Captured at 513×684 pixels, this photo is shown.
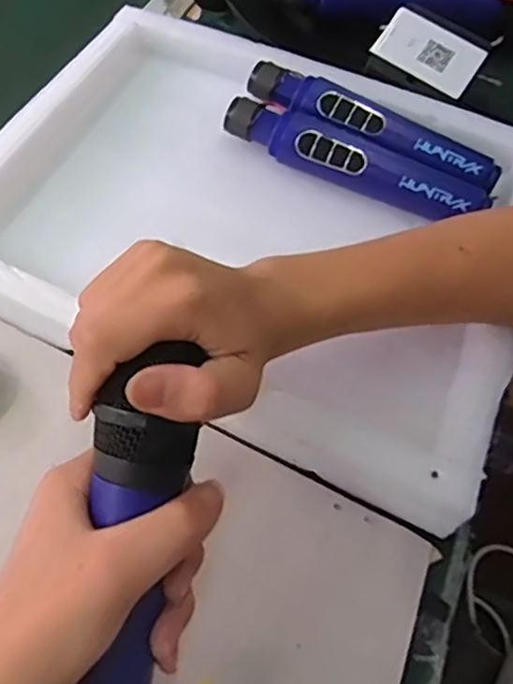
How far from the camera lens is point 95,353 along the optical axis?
259 millimetres

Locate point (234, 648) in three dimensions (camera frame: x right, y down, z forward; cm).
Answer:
(-1.3, 14.5, 35.2)

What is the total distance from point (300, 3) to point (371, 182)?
201 millimetres

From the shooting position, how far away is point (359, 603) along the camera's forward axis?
371 millimetres

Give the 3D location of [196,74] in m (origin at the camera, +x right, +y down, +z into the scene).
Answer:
(-0.048, -0.218, 0.497)

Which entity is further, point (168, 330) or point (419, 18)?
point (419, 18)

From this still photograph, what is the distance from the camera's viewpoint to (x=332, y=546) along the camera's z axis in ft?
1.243

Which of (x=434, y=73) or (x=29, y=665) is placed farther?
(x=434, y=73)

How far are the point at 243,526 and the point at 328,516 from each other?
1.85 inches

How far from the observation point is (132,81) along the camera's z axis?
471 mm

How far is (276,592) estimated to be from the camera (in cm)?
36.5

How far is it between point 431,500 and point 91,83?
1.149ft

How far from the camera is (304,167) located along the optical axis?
45.6cm

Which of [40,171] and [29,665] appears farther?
[40,171]

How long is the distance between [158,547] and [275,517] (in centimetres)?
12.3

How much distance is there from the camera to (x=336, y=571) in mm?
375

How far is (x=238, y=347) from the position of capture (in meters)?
0.289

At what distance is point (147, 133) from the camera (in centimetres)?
45.6

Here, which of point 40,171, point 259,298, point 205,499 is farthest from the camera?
point 40,171

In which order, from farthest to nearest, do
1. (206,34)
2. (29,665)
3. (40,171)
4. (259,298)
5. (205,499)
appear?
(206,34) > (40,171) > (259,298) > (205,499) > (29,665)

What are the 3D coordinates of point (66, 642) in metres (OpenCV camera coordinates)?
(-0.070, 0.106, 0.255)

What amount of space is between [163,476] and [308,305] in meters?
0.109

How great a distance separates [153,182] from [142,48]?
0.139m
